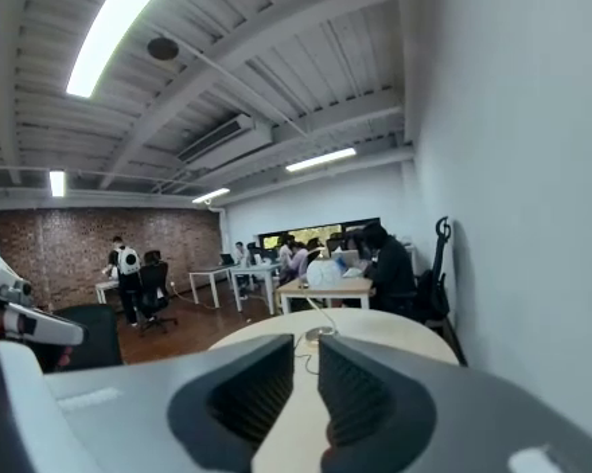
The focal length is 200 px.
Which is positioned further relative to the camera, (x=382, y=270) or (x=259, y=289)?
(x=259, y=289)

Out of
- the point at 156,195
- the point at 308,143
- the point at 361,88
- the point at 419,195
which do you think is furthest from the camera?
the point at 156,195

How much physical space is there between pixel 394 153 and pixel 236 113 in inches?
105.53

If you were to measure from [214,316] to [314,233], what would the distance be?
9.026 ft

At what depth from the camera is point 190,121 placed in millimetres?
2496

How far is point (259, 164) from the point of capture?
431.8cm

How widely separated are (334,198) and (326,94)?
234.5 cm

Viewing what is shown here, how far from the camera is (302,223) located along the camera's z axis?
4.827m

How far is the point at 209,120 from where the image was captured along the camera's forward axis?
2575mm

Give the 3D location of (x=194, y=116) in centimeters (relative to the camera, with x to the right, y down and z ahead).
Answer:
(-138.9, -163.6, 240.3)

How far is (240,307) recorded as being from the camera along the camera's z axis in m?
3.402

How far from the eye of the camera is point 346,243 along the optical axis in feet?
8.301

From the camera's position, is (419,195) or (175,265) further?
(175,265)

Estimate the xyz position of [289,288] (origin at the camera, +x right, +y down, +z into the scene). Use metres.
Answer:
(-0.054, 0.448, 1.724)

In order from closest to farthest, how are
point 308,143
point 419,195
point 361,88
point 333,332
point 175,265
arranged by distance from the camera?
1. point 333,332
2. point 361,88
3. point 419,195
4. point 308,143
5. point 175,265

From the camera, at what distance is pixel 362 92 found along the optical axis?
2.310 m

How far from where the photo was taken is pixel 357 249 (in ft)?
7.792

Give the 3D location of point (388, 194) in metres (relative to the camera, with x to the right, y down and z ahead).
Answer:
(1.865, -0.871, 3.863)

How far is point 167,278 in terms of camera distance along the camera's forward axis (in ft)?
15.421

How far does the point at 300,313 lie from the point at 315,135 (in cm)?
260.8

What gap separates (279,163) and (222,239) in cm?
307.2

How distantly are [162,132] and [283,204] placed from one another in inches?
121.16

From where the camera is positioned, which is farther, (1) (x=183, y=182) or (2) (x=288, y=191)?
(2) (x=288, y=191)
